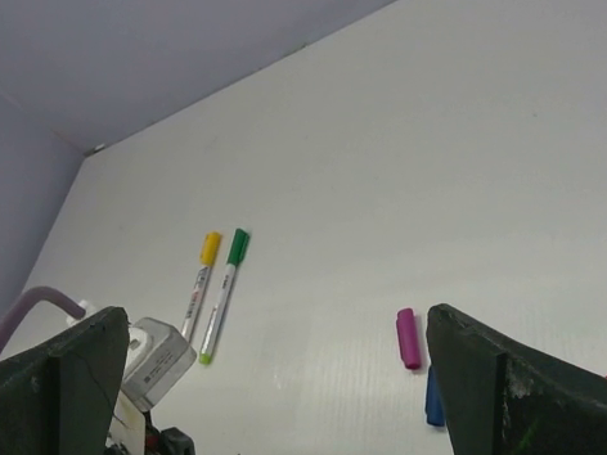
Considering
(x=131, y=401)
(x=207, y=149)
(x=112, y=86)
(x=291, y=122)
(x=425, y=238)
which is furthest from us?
(x=112, y=86)

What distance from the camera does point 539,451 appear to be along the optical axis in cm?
8.5

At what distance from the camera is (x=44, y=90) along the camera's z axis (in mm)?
849

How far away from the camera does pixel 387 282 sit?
388 millimetres

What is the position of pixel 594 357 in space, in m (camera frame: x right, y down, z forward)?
(0.161, 0.072, 0.279)

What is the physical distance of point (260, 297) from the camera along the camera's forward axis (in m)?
0.46

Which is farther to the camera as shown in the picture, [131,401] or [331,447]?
[331,447]

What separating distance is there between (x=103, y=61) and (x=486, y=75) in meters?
0.59

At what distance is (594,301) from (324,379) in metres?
0.18

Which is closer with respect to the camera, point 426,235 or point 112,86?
point 426,235

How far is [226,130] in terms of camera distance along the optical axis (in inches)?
26.46

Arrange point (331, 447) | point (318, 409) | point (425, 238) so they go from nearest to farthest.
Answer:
point (331, 447) < point (318, 409) < point (425, 238)

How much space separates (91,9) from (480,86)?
1.805 feet

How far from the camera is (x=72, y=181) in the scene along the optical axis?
0.94 meters

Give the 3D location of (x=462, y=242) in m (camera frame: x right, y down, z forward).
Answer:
(0.114, 0.011, 0.370)

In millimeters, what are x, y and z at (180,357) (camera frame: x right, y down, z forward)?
(-63, 67, 251)

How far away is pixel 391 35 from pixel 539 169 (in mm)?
272

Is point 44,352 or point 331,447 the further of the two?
point 331,447

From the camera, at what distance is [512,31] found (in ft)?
1.51

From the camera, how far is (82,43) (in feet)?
2.49

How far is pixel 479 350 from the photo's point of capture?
0.11m

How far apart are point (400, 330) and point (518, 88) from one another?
0.737 feet

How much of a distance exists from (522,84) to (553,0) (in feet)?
0.31
